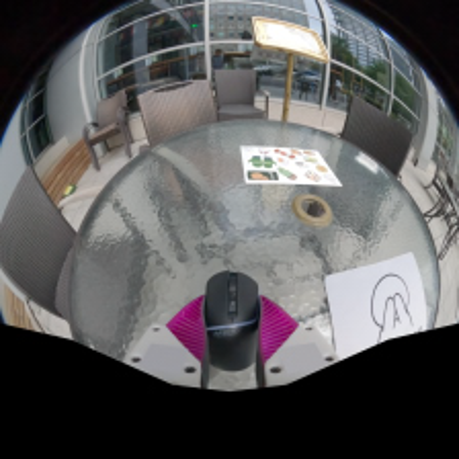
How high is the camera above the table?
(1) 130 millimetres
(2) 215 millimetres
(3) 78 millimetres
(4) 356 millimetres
2
